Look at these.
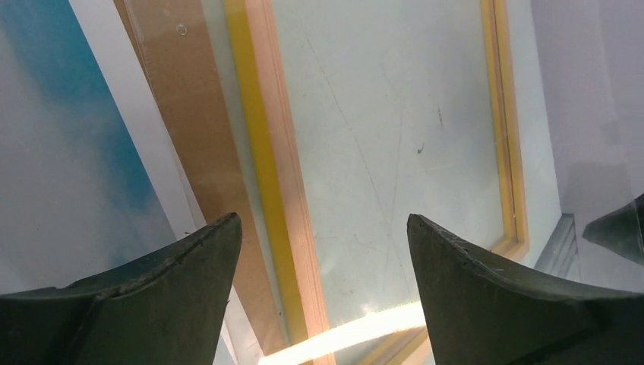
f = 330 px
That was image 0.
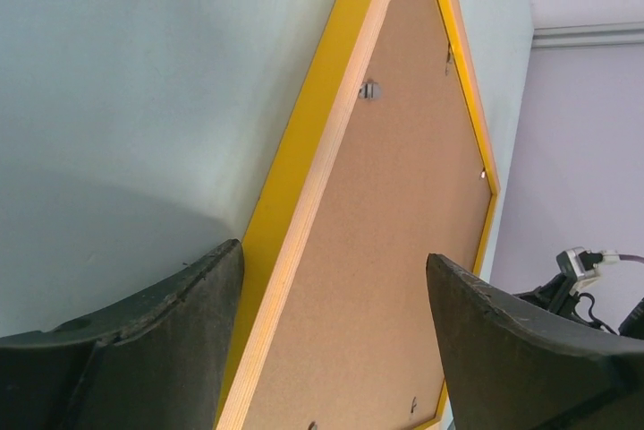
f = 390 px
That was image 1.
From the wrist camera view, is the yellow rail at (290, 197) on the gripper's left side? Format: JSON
{"value": true}
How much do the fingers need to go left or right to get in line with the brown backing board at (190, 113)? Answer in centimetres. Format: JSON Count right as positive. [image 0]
{"right_cm": -5.8}
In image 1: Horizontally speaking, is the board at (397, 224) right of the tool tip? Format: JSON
{"value": true}
